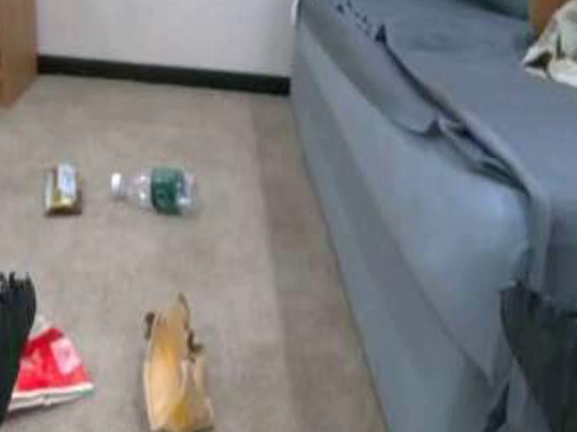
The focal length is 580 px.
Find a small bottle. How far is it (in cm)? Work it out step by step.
Position in the image: (166, 189)
Edges: (112, 191), (195, 191)
Apparent size = 195 - 112 = 83 px
Physical size: about 17.8 cm
Distance from the camera = focal length * physical size / apparent size = 580 * 17.8 / 83 = 124.4 cm
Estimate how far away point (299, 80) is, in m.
1.564
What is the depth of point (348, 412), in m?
0.778
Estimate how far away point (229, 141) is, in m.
1.535
